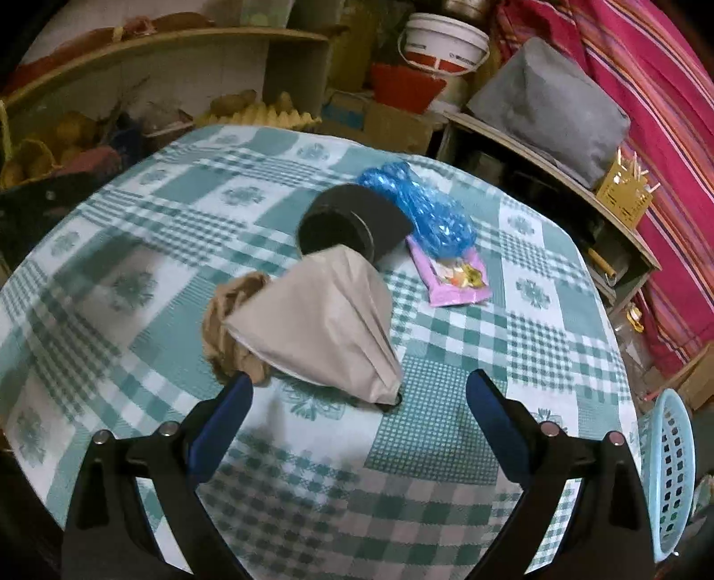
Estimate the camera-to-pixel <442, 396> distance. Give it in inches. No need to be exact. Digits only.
6
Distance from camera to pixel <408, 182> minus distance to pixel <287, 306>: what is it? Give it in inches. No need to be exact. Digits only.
5
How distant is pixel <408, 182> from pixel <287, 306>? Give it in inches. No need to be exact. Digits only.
7
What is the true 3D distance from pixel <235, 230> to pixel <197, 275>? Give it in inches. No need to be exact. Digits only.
2
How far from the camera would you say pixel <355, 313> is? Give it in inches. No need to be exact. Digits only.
5
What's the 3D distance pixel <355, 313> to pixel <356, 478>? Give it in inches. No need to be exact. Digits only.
3
